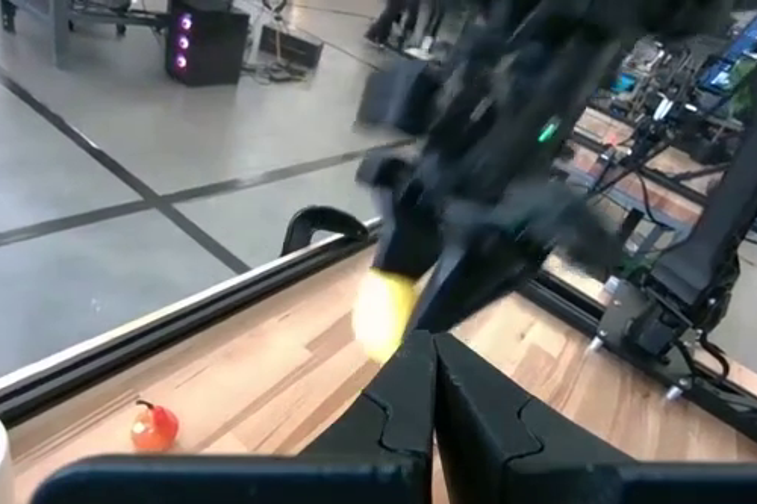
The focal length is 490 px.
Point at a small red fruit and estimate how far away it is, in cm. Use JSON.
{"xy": [156, 423], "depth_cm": 33.5}
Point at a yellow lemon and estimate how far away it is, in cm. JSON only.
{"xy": [388, 294], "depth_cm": 29.0}
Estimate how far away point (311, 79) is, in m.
4.15
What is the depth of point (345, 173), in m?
2.92
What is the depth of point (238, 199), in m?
2.31
